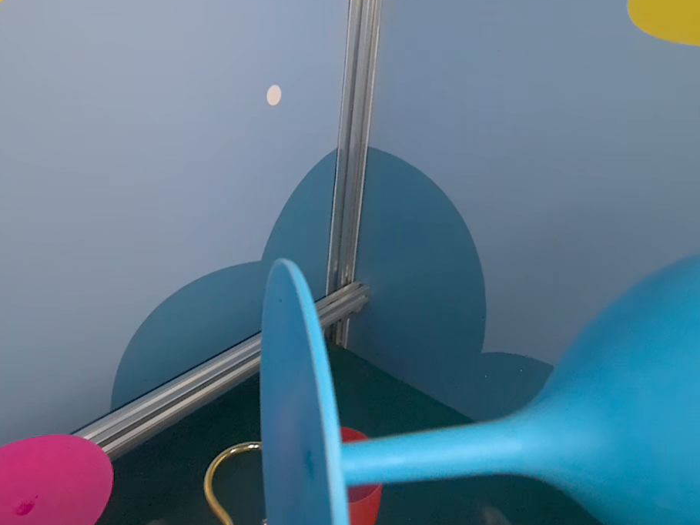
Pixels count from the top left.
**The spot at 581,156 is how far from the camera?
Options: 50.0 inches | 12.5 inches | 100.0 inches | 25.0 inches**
25.0 inches

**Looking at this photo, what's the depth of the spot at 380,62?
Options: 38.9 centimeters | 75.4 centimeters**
75.4 centimeters

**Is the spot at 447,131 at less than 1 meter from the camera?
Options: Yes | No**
Yes

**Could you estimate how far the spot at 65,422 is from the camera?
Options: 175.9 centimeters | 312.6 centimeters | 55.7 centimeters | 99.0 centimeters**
55.7 centimeters

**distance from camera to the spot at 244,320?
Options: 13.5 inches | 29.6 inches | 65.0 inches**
29.6 inches

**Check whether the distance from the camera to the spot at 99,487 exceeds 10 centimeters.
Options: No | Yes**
Yes

